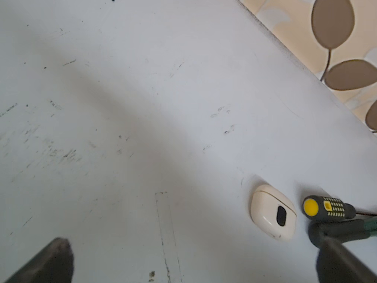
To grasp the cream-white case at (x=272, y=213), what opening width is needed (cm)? about 5.5 cm
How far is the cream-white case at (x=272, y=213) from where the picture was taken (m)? about 0.253 m
